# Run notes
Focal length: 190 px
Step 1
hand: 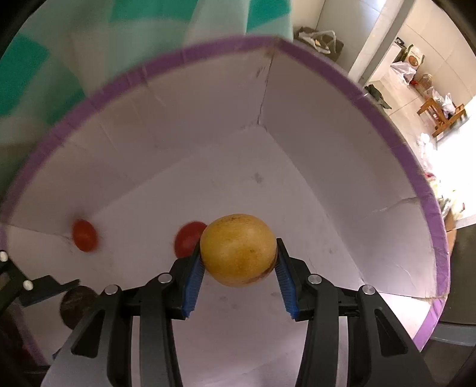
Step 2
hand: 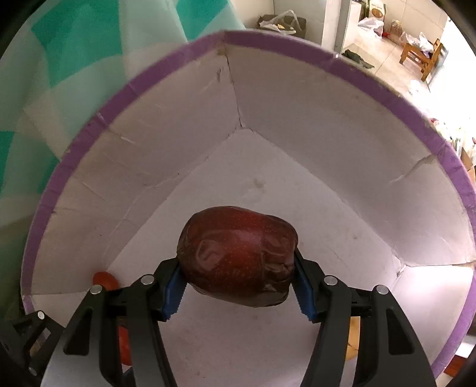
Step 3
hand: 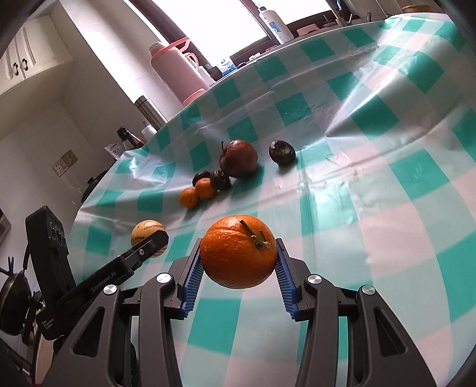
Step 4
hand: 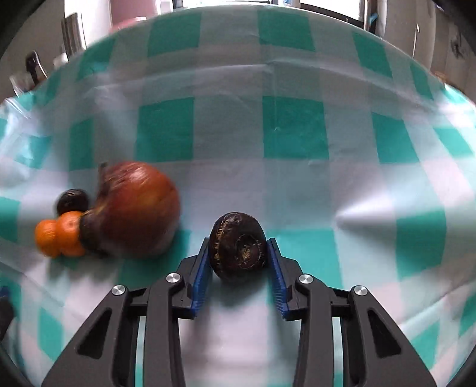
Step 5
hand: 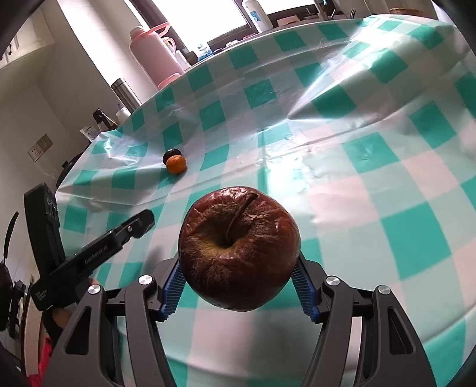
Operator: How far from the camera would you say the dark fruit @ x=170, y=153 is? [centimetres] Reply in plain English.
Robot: The distance from the camera to the dark fruit @ x=170, y=153 is 36.1 centimetres.
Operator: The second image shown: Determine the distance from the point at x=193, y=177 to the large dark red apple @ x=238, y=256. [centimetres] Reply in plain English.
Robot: From the point at x=193, y=177 to the large dark red apple @ x=238, y=256 it is 12.7 centimetres.
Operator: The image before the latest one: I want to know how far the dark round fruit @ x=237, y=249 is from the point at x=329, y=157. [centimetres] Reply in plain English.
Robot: The Euclidean distance from the dark round fruit @ x=237, y=249 to the point at x=329, y=157 measures 10.4 centimetres.
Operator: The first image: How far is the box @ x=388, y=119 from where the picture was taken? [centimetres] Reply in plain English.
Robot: The depth of the box @ x=388, y=119 is 7.9 centimetres.
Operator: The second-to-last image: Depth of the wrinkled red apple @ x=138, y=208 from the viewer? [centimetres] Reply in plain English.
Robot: Measured from the camera, the wrinkled red apple @ x=138, y=208 is 9.1 centimetres away.
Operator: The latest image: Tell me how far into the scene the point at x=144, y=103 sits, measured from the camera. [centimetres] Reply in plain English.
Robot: Relative to the camera, the point at x=144, y=103 sits at a depth of 43.0 centimetres.
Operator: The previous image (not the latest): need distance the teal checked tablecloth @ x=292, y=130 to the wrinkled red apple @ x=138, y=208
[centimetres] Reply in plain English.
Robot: The distance of the teal checked tablecloth @ x=292, y=130 from the wrinkled red apple @ x=138, y=208 is about 12.5 centimetres.
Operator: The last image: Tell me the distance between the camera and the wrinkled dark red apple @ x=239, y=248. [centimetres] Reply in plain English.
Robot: The z-distance from the camera to the wrinkled dark red apple @ x=239, y=248 is 7.3 centimetres.
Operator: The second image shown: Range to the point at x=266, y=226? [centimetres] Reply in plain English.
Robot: The depth of the point at x=266, y=226 is 8.3 centimetres.
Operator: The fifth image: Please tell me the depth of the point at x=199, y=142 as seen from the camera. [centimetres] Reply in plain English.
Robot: The camera is separated from the point at x=199, y=142 by 37.6 centimetres.
